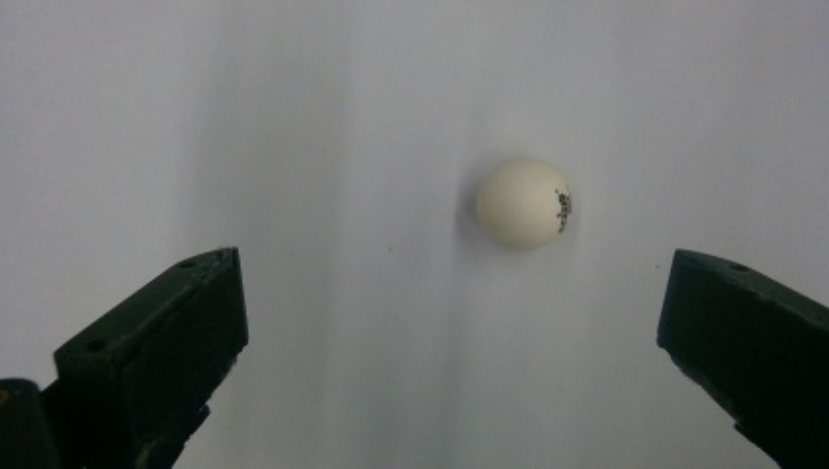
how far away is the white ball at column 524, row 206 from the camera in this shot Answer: Roughly 16.9 centimeters
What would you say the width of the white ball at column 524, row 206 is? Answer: Roughly 3.7 centimeters
